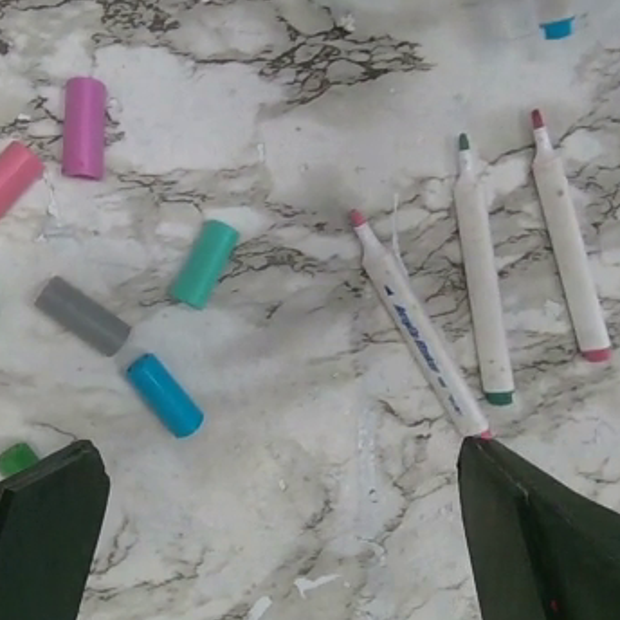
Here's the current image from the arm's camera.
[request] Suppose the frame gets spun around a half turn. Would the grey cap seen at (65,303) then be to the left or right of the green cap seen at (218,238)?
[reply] right
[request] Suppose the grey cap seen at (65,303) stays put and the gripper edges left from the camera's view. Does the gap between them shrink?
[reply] yes
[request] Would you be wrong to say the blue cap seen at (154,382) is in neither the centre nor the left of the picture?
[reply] yes
